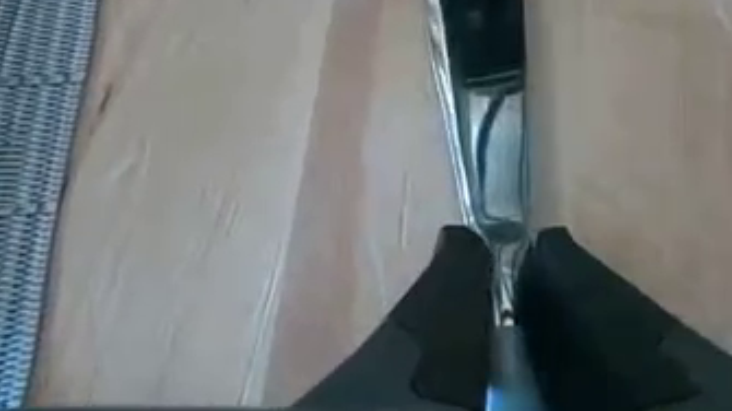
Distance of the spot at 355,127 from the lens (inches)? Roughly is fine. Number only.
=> 4
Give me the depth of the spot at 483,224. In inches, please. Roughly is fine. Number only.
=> 4
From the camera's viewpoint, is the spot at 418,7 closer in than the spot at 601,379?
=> No.
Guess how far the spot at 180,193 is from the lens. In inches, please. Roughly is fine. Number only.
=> 4
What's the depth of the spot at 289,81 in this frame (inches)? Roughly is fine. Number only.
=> 5
